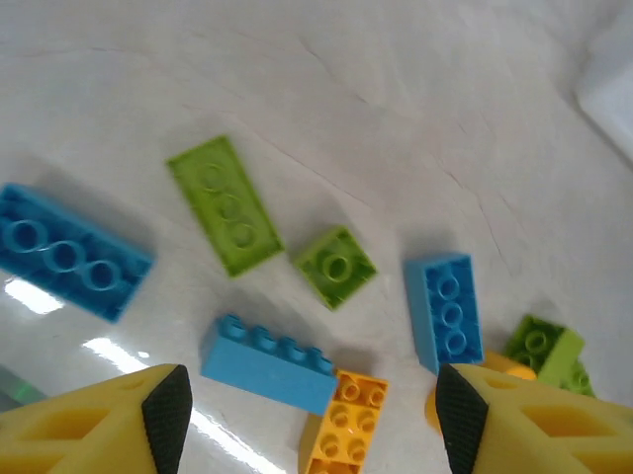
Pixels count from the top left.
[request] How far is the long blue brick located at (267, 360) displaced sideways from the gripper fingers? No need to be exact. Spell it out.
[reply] Two centimetres left
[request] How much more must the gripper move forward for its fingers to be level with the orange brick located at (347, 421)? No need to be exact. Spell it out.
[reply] Seven centimetres
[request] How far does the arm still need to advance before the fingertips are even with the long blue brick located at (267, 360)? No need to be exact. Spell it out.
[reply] Seven centimetres
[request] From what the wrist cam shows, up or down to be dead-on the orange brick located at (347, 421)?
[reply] Down
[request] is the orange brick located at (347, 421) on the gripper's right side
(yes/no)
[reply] Yes
